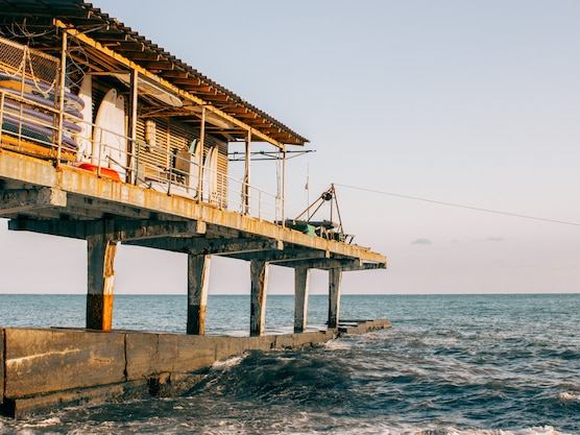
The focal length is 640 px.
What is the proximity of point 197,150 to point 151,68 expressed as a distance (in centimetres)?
619

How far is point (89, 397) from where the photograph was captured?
14733mm

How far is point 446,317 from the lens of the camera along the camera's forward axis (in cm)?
7304

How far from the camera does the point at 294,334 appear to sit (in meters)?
28.3

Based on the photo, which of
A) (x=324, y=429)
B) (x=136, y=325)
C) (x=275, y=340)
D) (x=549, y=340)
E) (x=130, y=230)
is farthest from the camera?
(x=136, y=325)

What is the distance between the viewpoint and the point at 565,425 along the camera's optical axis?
15218mm

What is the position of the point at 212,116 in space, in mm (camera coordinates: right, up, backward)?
(-2541, 3309, -21044)

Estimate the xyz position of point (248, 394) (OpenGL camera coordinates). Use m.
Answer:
(-1.17, -5.01, -18.19)

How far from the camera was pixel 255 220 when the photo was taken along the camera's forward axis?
20.8 meters

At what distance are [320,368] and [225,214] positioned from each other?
6.45m

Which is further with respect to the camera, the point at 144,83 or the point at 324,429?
the point at 144,83

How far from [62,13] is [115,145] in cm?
531

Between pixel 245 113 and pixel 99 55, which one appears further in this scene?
pixel 245 113

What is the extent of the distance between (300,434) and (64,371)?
17.6 ft

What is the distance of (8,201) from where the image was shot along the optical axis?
12.7 m

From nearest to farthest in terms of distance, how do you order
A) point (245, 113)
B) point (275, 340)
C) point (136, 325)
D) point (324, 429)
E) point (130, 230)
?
1. point (324, 429)
2. point (130, 230)
3. point (245, 113)
4. point (275, 340)
5. point (136, 325)

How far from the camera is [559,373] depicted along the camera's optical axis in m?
23.5

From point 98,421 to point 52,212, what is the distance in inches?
213

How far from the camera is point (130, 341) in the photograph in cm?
1616

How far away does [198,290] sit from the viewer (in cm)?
2278

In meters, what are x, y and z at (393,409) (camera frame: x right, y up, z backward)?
(2.71, -5.02, -16.80)

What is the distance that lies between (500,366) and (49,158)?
1933 cm
